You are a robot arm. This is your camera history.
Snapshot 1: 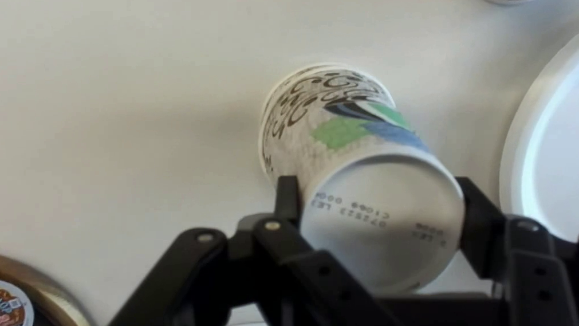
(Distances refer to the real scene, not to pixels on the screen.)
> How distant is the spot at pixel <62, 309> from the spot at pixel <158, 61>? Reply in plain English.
Somewhere around 18.2 cm.
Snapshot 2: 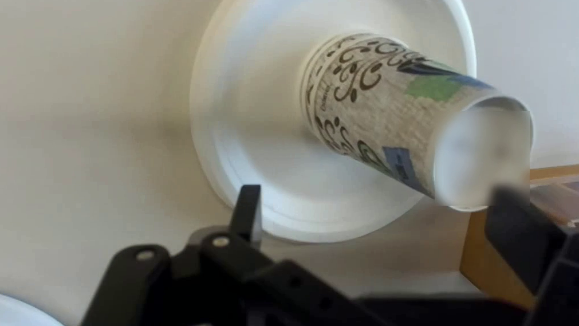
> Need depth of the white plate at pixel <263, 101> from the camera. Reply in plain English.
Roughly 30.0 cm from the viewpoint.
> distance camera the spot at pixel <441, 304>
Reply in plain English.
The depth is 9.5 cm.
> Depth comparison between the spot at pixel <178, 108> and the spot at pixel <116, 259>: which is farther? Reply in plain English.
It's the spot at pixel <178, 108>.
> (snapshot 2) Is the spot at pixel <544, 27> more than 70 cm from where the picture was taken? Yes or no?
No
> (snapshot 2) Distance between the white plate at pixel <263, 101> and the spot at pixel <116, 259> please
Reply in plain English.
Somewhere around 20.6 cm.
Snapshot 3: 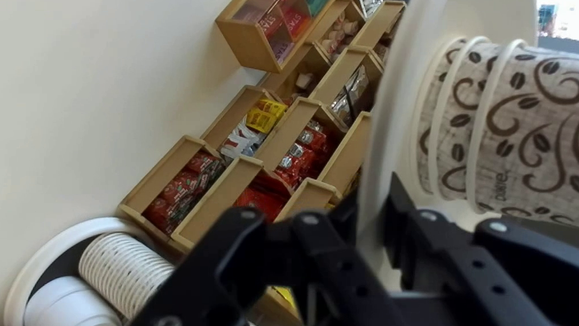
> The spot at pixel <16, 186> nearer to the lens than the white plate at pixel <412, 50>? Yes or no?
No
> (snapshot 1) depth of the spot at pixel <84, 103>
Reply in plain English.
26.7 cm.
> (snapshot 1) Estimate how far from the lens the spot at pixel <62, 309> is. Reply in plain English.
The depth is 29.1 cm.
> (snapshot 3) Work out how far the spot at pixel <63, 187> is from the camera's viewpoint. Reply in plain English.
Its depth is about 58.5 cm.
